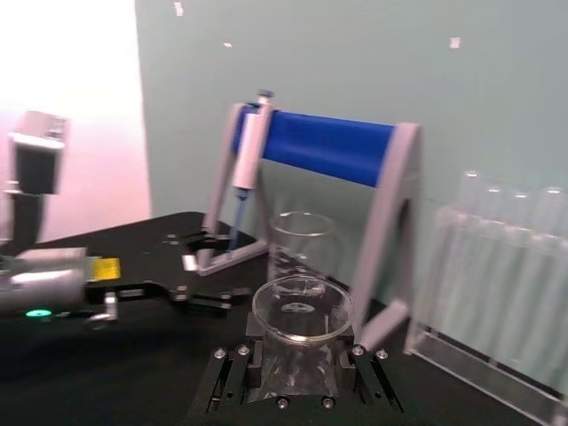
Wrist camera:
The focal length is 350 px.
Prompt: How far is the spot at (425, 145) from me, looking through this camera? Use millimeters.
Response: roughly 435 millimeters

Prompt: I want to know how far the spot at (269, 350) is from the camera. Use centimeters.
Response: roughly 15 centimeters

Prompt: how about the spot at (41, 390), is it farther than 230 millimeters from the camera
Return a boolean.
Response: true

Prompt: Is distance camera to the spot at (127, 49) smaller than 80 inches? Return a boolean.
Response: true

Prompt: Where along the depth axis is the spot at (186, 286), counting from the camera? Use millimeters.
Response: roughly 326 millimeters

